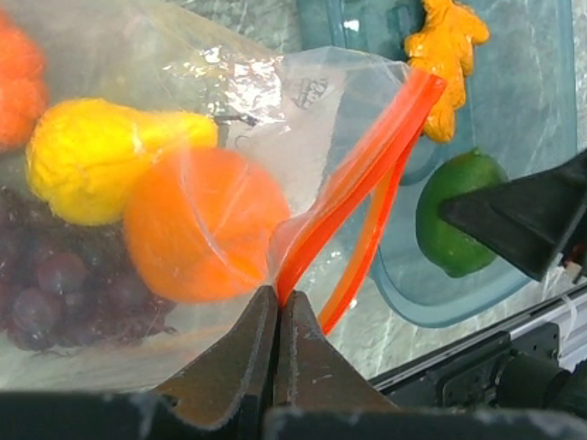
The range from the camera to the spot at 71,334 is 0.275 m.
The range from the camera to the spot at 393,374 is 0.489 m.
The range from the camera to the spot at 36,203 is 0.262 m.
